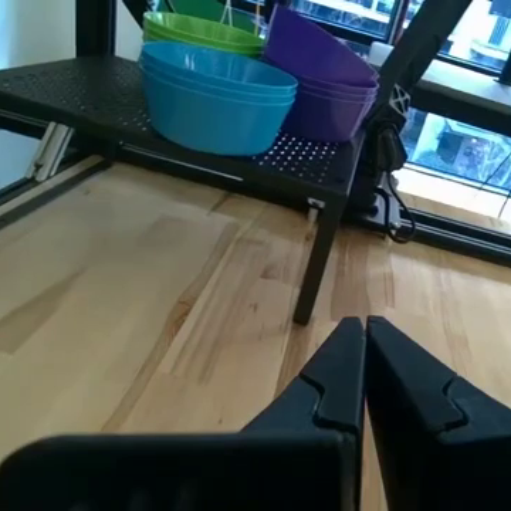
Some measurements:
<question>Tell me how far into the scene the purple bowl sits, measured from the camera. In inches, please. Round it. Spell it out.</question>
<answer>sixteen inches</answer>
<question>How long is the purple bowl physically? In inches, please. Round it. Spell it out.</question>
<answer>four inches</answer>
